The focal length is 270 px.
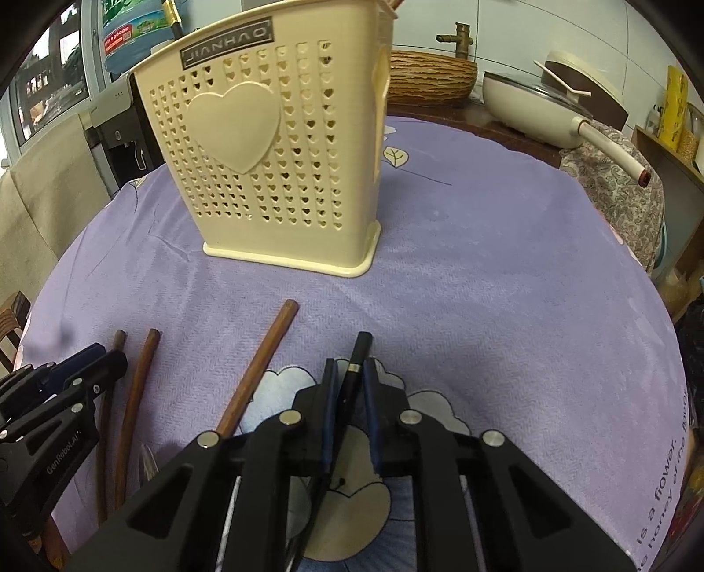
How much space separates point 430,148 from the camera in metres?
0.300

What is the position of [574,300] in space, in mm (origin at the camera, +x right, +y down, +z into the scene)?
(157, 2, 142)

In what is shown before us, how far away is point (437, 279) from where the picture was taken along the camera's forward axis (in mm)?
163

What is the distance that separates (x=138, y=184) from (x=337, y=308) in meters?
0.403

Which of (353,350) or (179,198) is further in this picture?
(179,198)

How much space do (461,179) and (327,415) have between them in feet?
0.858

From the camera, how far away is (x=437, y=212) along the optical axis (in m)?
0.208

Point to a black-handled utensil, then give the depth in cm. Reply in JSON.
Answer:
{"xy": [357, 352], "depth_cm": 13.2}

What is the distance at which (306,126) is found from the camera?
0.098 metres

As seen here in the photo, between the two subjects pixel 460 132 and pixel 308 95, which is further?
pixel 460 132

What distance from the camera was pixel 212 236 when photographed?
6.93 inches

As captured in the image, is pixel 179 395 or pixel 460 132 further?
pixel 460 132

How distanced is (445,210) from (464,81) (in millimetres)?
523

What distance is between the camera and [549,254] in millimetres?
171

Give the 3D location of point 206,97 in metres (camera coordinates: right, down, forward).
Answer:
(-0.069, -0.095, 0.087)

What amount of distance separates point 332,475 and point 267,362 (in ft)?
0.214

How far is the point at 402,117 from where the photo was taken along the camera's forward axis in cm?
39.3

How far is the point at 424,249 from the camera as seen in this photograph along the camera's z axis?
18.1 cm
